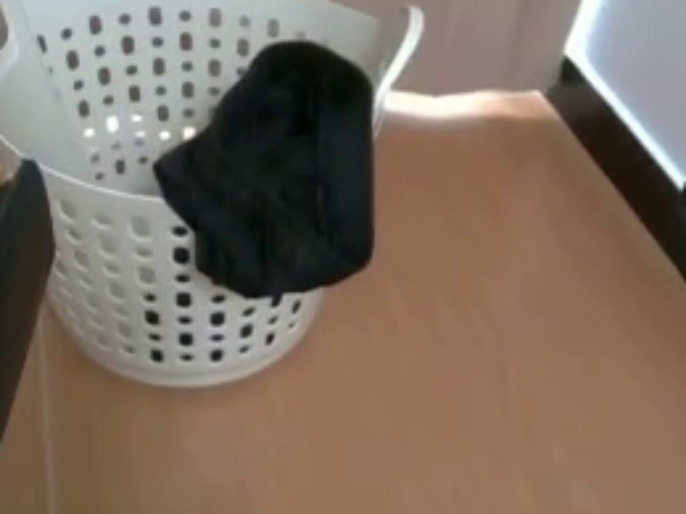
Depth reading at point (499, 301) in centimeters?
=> Approx. 110.8 centimeters.
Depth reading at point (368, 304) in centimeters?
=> Approx. 107.9 centimeters.
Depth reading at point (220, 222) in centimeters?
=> Approx. 67.5 centimeters.
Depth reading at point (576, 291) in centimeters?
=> Approx. 114.1 centimeters.
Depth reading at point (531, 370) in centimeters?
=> Approx. 103.3 centimeters.
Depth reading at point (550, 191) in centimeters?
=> Approx. 129.1 centimeters.
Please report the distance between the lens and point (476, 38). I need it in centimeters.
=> Approx. 132.6 centimeters.
